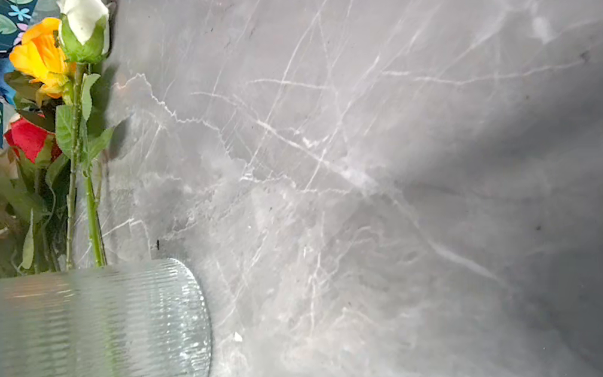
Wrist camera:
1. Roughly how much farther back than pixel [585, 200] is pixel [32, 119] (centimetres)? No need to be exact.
29
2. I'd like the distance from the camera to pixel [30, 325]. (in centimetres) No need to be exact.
18
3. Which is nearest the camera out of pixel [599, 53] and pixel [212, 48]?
pixel [599, 53]
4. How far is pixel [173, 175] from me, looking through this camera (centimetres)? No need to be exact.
26
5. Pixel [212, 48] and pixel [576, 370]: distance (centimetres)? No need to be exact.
21
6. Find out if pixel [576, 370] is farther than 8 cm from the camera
Yes.
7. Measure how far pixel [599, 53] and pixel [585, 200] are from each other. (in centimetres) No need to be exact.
4
